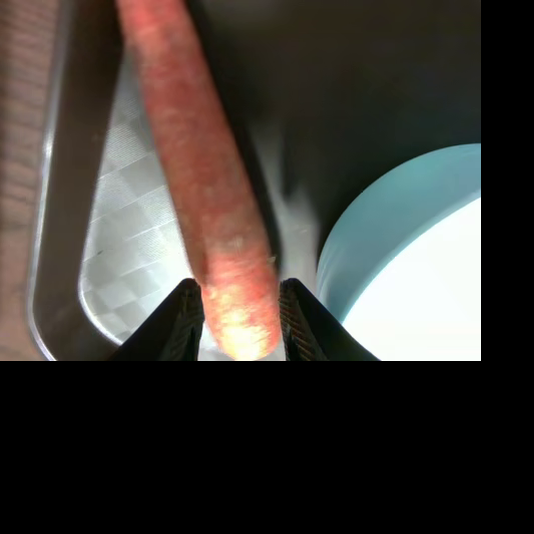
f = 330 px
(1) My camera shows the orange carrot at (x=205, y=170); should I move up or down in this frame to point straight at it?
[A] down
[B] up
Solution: B
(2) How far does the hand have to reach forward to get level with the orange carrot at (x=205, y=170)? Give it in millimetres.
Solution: 9 mm
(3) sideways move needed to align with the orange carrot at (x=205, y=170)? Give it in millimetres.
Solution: left: 8 mm
